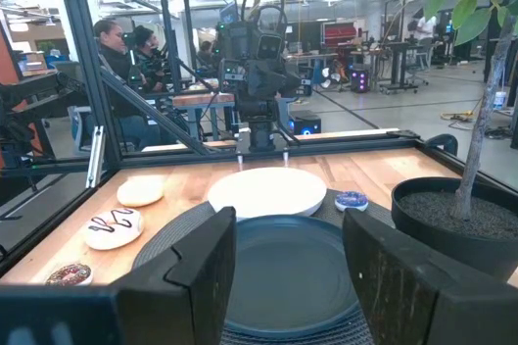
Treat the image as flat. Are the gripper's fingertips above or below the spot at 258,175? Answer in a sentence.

In the image, the gripper's fingertips are below the spot at 258,175.

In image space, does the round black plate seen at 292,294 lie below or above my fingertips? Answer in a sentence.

The round black plate seen at 292,294 appears below the fingertips in the photo.

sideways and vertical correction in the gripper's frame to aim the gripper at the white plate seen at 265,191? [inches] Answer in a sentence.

In the gripper frame, pointing the fingers straight at the white plate seen at 265,191 calls for a shift of 0.1 inches to the right and 6.4 inches down.

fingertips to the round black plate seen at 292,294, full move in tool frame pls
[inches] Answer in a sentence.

The three-part move needed to put the fingertips on the round black plate seen at 292,294 is 1.0 inches to the right, 6.7 inches down and 6.5 inches forward.

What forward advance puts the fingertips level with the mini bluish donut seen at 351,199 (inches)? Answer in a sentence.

Depth-wise, along the approach, the mini bluish donut seen at 351,199 lies in front of the fingers by 14.1 inches.

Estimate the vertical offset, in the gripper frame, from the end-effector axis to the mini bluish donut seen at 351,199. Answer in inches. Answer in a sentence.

The gripper's vertical error to the mini bluish donut seen at 351,199, expressed in its own frame, is 6.0 inches down.

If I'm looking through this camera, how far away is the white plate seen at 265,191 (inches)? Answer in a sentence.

Relative to the camera, the white plate seen at 265,191 sits at a depth of 21.7 inches.

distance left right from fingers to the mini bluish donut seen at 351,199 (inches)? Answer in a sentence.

The off-center distance of the mini bluish donut seen at 351,199 from the gripper centerline is 5.3 inches to the right.

